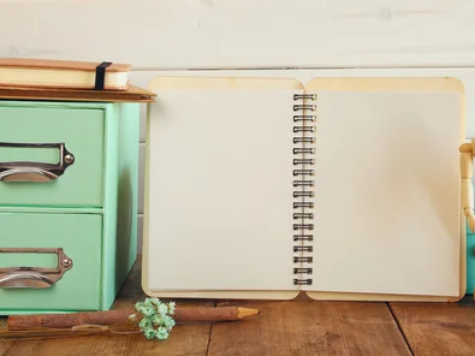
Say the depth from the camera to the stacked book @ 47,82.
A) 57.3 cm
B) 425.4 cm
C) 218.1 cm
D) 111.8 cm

D)

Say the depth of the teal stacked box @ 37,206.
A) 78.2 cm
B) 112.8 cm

B)

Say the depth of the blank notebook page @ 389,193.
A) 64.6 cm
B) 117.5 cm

B)

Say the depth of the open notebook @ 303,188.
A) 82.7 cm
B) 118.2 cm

B)

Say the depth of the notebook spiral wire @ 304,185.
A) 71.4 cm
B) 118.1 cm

B)

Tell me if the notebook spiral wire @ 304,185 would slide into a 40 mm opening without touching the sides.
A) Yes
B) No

A)

